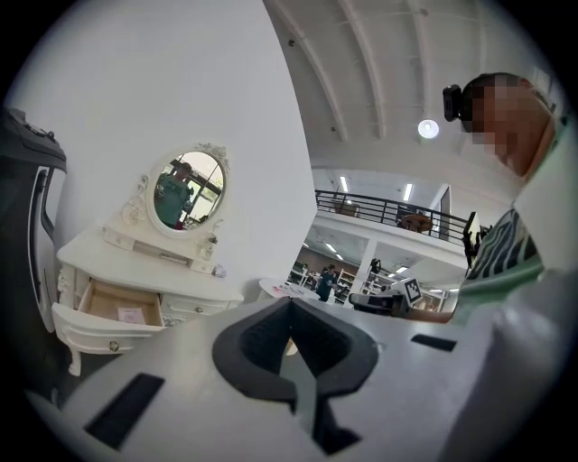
So how far is the spot at pixel <276, 200> from the spot at pixel <297, 279>? Answer in feet. Roughly is fine. Answer: 19 ft
What's the range from the camera to the spot at pixel <366, 138>? Answer in feet. Roughly is fine. Answer: 13 ft
Need depth of the spot at pixel <276, 200> from the camera. Answer in feet. Roughly is fine. Answer: 5 ft
What's the depth to the spot at pixel <265, 134>? Answer in feet. Roughly is fine. Answer: 4 ft
